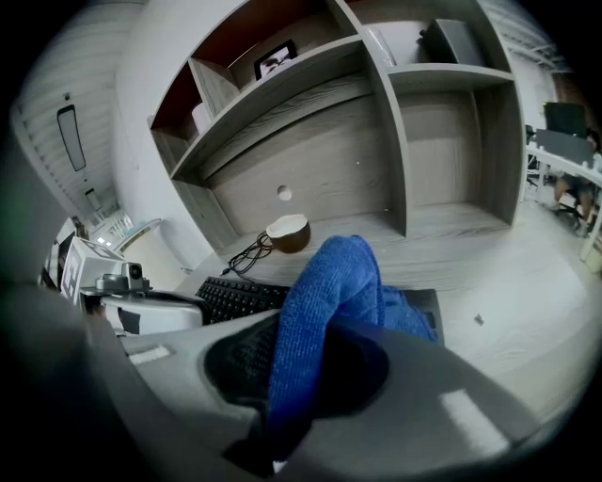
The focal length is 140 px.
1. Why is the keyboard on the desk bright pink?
It isn't pink; it's black.
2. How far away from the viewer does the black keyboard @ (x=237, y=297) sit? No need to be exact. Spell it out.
twenty-three centimetres
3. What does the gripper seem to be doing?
It seems to be picking up or moving a blue cloth at a desk, perhaps to wipe or tidy it.
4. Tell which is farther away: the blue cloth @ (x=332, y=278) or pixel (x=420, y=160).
pixel (x=420, y=160)
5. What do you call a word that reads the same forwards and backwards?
It is called a palindrome, and "level" is an example.
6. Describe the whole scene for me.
A wide, rounded view shows a pale wood-look desk with open shelves above it in what looks like an office. A blue cloth is in front at the gripper, with a black keyboard, a coiled dark cable and a round brown container with a pale top behind it. Another desk and part of a person can be seen off to the right.
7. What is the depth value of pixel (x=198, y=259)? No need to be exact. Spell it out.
one hundred fourteen centimetres
